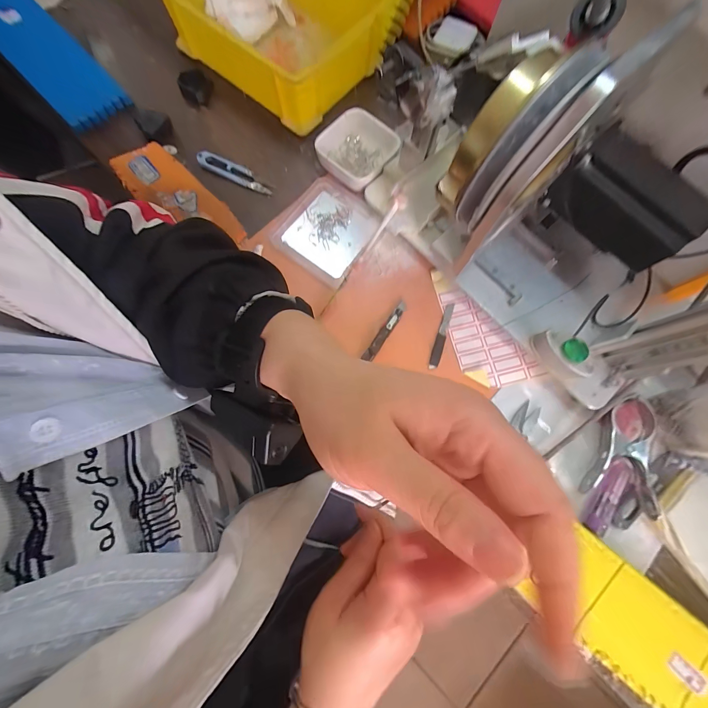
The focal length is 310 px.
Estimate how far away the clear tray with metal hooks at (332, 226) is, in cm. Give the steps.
Edge pixels: (354, 194), (302, 266)
Actual size: about 10.5 cm
Size in pixels = sqrt((354 - 302)^2 + (266 - 194)^2) = 89 px
Distance = focal length * actual size / size in pixels = 310 * 10.5 / 89 = 36.6 cm
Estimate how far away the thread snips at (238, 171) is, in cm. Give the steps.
Edge pixels: (196, 156), (272, 191)
Actual size: about 10.4 cm
Size in pixels = sqrt((272 - 196)^2 + (191 - 156)^2) = 84 px
Distance = focal length * actual size / size in pixels = 310 * 10.4 / 84 = 38.4 cm
